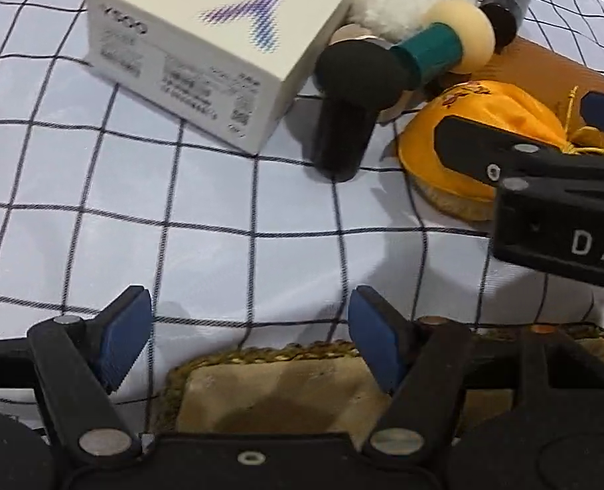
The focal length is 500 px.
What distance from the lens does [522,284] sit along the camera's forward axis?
214 millimetres

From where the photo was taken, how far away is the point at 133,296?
0.404ft

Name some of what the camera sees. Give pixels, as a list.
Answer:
- pouch (424, 148)

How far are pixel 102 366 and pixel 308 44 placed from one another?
5.59 inches

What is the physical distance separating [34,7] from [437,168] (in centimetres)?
22.5

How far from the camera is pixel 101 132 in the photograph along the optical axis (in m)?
0.201

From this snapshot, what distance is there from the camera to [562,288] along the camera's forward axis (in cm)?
21.7

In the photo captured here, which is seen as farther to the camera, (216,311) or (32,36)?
(32,36)

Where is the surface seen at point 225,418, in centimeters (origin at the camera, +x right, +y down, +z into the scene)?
(-2.7, 6.5, 17.5)

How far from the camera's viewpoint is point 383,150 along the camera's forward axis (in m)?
0.233

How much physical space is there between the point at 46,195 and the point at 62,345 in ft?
0.405

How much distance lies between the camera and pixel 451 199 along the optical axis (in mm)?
199

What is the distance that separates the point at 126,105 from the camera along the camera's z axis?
0.210 meters

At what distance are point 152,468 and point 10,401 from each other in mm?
134

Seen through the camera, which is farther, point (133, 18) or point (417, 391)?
point (133, 18)

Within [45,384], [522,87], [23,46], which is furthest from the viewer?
[522,87]

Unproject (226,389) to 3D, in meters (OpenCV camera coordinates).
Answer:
(-0.027, 0.054, 0.177)

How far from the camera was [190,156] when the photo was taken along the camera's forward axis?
0.208m
